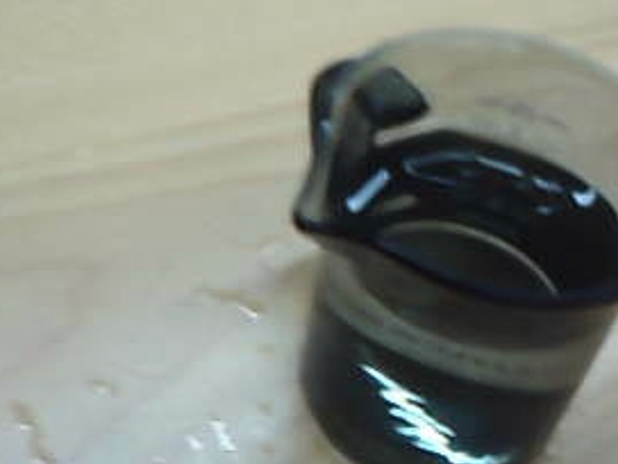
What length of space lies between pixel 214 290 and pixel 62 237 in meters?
0.03

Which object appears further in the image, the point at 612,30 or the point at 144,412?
the point at 612,30

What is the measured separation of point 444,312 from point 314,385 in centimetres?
4.7

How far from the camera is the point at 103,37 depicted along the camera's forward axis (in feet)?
0.84

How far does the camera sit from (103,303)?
20.3 centimetres

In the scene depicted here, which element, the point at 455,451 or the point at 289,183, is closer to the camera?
the point at 455,451

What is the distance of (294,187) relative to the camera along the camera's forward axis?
0.755 feet

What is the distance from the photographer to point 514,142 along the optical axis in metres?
0.19

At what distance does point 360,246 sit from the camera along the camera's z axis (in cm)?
14.9

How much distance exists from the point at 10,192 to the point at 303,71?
0.257 ft

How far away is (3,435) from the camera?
18.3 centimetres

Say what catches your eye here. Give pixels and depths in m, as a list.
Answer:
- grey measuring cup (489, 258): 0.191 m

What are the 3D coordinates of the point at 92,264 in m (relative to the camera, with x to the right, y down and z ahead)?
(-0.043, 0.006, 0.209)

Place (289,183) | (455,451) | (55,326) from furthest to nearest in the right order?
(289,183)
(55,326)
(455,451)

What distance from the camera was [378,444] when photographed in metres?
0.18

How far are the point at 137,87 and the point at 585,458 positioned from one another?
0.427 ft

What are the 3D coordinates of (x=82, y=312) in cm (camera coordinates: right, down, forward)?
(-4.3, 1.5, 20.1)

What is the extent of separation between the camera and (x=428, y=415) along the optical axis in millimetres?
167
